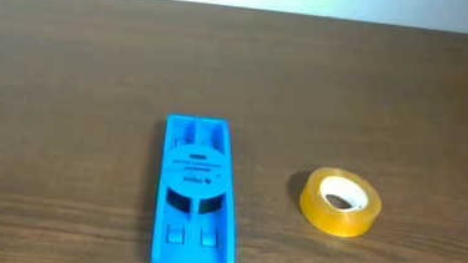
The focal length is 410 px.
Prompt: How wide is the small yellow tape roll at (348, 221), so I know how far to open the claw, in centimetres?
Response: About 5.2 centimetres across.

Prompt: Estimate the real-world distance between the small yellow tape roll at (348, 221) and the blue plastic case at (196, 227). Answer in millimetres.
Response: About 110 millimetres.

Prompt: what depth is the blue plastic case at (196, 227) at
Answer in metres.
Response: About 0.279 metres.

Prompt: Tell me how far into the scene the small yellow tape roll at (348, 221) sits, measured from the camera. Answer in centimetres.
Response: The depth is 28.9 centimetres.

